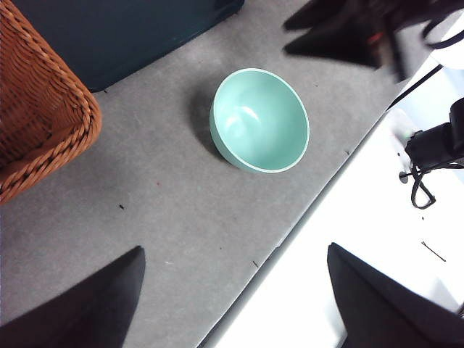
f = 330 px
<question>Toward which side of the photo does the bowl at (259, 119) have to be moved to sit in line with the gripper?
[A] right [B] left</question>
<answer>[B]</answer>
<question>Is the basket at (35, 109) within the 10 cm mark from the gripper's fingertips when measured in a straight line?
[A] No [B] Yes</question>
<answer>[A]</answer>
